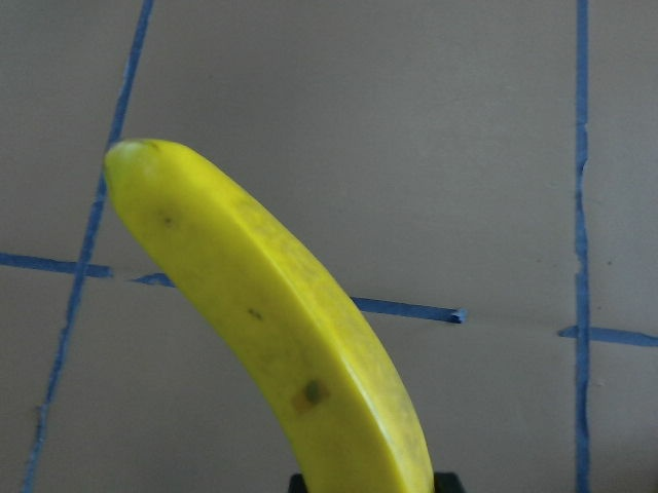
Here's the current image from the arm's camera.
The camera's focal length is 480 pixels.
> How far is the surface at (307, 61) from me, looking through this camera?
~0.427 m
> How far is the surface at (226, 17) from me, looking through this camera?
~0.441 m
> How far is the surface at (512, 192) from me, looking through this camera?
~0.390 m
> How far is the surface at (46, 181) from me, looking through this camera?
~0.405 m
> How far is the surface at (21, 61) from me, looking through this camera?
~0.436 m
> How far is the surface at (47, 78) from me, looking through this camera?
~0.430 m
